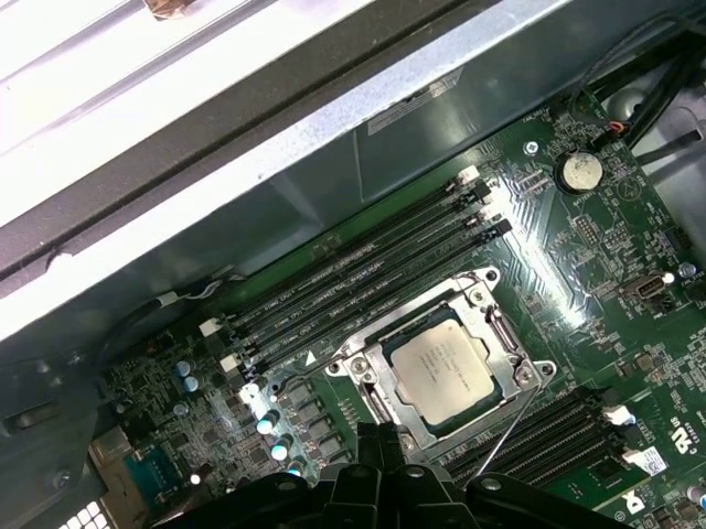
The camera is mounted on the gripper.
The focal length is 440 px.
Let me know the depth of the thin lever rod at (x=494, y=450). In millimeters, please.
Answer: approx. 220 mm
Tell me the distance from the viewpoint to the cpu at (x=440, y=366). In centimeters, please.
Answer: approx. 21.7 cm
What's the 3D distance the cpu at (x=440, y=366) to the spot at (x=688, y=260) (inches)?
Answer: approx. 5.5 in
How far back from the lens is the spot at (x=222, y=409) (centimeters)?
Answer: approx. 22.9 cm
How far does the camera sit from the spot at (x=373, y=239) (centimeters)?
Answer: approx. 22.7 cm
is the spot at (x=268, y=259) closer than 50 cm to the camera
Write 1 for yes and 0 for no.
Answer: 1
